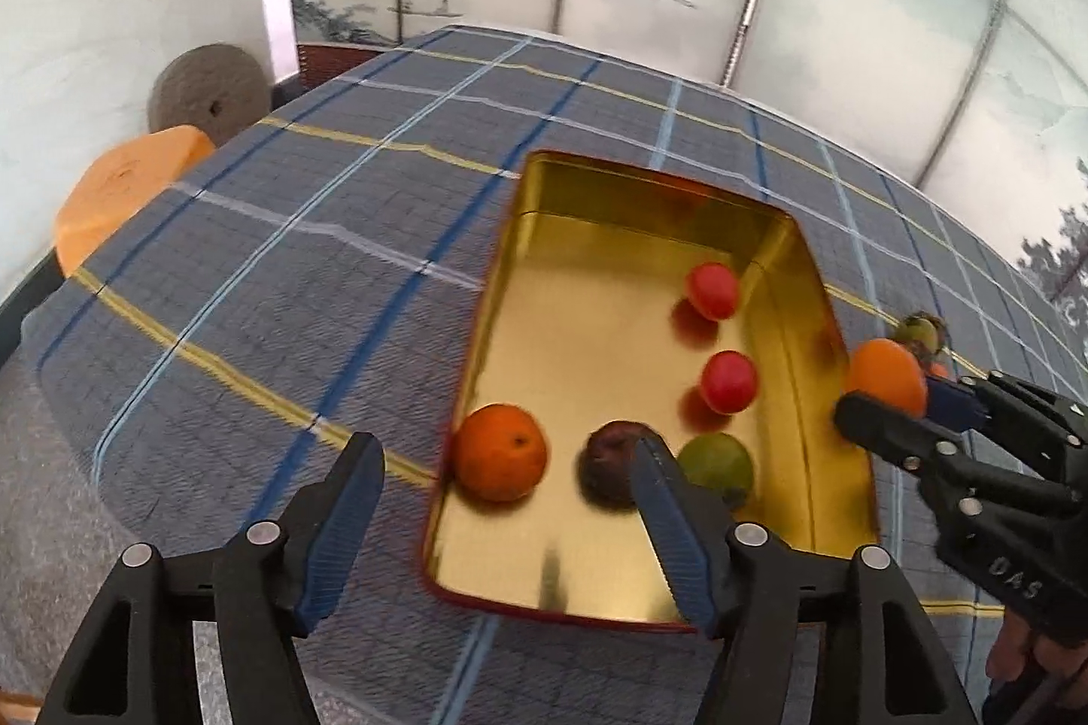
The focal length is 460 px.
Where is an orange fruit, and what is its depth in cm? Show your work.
Position in the image: (500, 450)
Endpoints: (500, 404), (500, 502)
Size in pixels = 502 - 404 = 98 px
Physical size ≈ 3.7 cm
Distance from the camera = focal length * physical size / size in pixels = 460 * 3.7 / 98 = 17.4 cm
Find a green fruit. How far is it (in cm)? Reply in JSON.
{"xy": [713, 460], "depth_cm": 16.4}
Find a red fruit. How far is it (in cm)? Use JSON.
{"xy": [730, 375], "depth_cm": 19.6}
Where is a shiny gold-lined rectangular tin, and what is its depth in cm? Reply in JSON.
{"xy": [584, 338], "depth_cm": 23.6}
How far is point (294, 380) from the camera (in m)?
0.206
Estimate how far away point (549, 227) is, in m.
0.285
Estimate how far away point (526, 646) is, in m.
0.143
